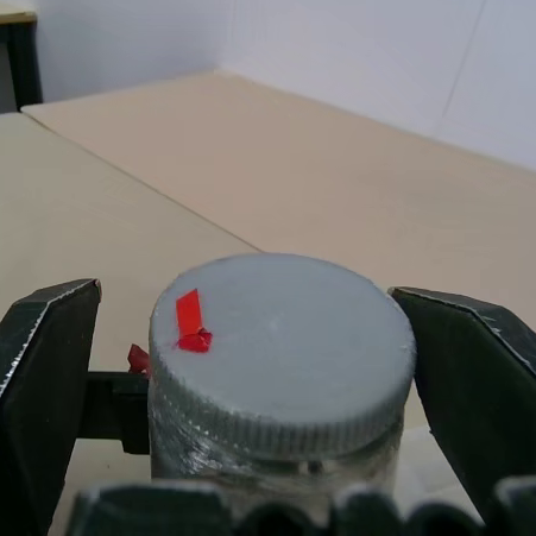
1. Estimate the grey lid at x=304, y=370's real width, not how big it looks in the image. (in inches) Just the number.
1.7
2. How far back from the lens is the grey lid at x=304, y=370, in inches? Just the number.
2.8
